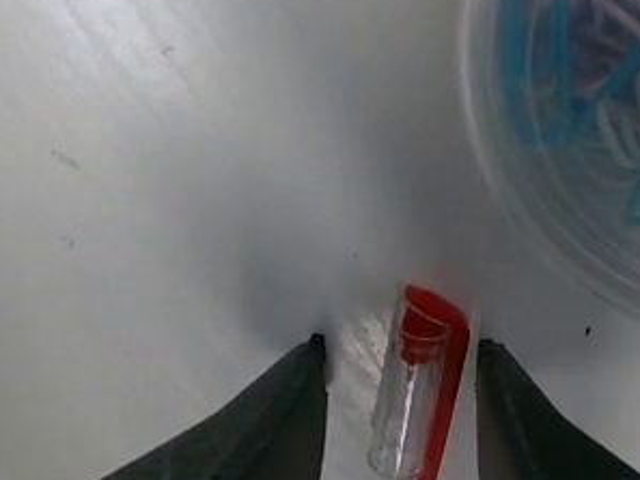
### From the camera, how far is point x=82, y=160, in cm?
About 13.9 centimetres

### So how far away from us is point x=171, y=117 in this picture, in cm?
About 13.3 centimetres

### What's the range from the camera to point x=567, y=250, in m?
About 0.083 metres

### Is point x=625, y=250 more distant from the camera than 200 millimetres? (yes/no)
No

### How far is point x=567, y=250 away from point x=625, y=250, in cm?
About 0.7 centimetres

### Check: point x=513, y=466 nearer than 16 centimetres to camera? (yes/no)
Yes

